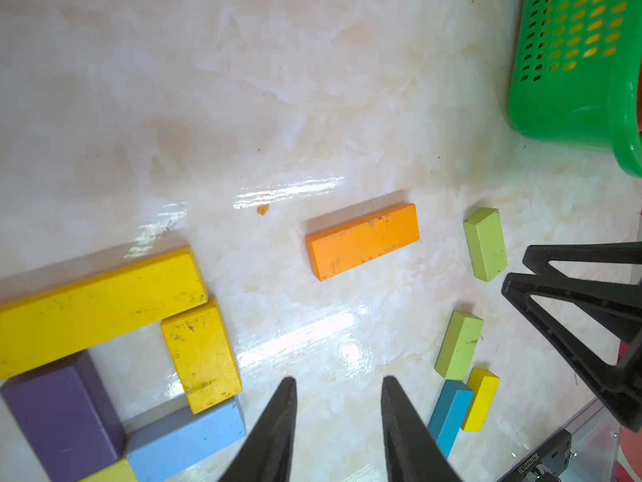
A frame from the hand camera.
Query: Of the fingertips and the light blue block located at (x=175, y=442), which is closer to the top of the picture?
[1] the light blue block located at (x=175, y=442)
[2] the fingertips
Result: [2]
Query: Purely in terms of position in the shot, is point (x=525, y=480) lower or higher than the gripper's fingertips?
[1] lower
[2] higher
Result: [1]
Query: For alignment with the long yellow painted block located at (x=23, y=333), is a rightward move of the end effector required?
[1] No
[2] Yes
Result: [1]
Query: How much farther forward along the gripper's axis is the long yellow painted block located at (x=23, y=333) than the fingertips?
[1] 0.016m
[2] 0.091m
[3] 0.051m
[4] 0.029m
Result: [4]
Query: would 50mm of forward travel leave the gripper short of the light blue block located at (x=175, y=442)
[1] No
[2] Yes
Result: [1]
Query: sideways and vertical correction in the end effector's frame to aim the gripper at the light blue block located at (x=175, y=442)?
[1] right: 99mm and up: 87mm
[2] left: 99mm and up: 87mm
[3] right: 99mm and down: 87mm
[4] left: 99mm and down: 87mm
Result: [4]
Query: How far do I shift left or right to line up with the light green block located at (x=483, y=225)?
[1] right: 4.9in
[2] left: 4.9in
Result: [1]
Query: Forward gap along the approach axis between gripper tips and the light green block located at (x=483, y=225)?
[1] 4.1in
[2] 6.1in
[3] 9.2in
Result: [2]
